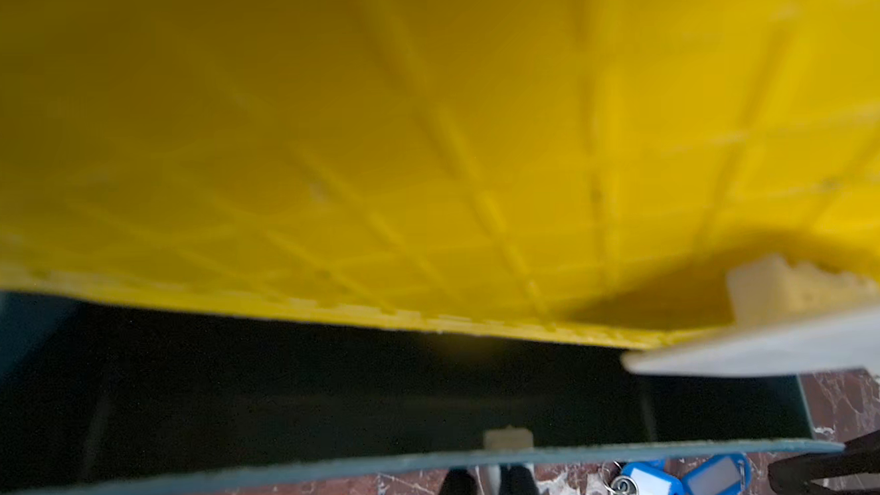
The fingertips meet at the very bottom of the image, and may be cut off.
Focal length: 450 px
In the wrist camera image, what side-to-side and up-down translation aligns the tool tip with the key located at 621,490? A rough figure will do.
right 78mm / down 153mm
Would the gripper still be short of the key located at 621,490 after advancing 200mm in the direction it points?
no
